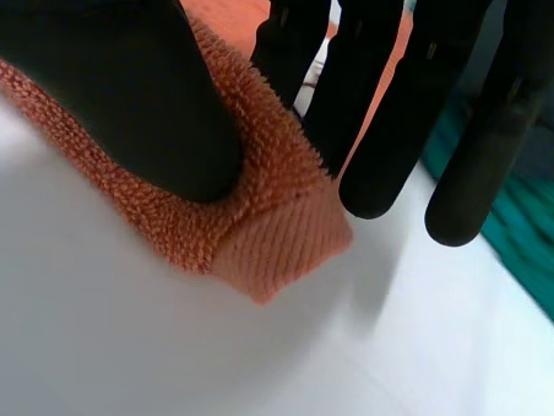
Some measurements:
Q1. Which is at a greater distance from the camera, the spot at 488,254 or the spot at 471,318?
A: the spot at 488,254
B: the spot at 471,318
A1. A: the spot at 488,254

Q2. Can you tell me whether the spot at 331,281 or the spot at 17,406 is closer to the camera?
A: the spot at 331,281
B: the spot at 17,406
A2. B: the spot at 17,406

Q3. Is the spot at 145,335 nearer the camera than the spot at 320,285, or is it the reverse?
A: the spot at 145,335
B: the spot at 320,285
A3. A: the spot at 145,335

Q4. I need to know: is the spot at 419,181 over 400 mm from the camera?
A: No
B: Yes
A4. A: No

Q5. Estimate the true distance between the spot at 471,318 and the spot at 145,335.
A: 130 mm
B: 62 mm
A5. A: 130 mm

